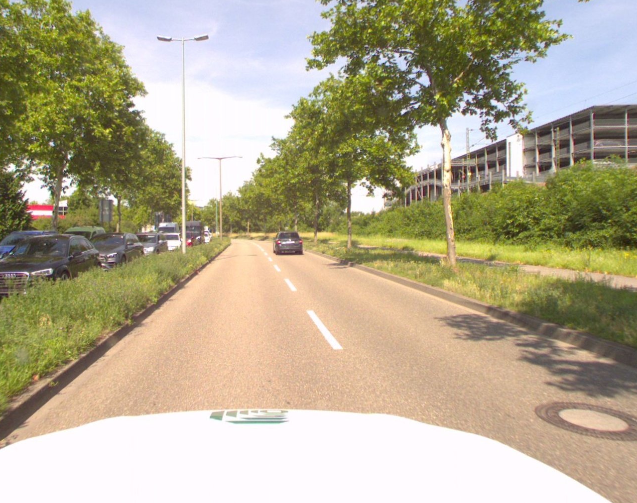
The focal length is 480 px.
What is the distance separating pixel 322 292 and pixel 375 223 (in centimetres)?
5923

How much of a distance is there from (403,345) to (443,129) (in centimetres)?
1045

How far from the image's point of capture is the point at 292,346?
6.65 meters

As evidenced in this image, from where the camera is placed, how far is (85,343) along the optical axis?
544 cm

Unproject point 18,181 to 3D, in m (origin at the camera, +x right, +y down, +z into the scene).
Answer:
(-20.17, -4.61, 29.38)

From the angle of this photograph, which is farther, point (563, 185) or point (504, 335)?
point (563, 185)

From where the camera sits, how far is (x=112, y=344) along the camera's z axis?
636cm

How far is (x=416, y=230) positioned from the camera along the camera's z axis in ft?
160

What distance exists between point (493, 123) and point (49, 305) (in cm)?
1531

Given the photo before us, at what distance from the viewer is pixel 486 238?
3610 cm

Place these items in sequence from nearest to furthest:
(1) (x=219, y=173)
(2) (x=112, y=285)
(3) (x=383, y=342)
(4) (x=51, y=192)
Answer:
1. (3) (x=383, y=342)
2. (2) (x=112, y=285)
3. (4) (x=51, y=192)
4. (1) (x=219, y=173)

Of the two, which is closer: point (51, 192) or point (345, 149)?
point (345, 149)

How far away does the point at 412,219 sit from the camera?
5603 cm

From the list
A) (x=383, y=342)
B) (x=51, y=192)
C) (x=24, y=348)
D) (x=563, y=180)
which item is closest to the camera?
(x=24, y=348)

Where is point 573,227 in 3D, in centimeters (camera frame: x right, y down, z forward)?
(1288, -130, 2754)

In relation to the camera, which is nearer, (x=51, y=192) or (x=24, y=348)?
(x=24, y=348)

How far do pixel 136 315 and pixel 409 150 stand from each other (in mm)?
22630

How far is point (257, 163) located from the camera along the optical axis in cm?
4447

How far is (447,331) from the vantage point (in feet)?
25.2

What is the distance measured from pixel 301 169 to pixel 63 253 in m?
33.3

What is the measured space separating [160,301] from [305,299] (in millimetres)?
3165

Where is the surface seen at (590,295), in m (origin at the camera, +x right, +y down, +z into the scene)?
(5.11, 0.82, 10.39)

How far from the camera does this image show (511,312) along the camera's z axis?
8.53 meters
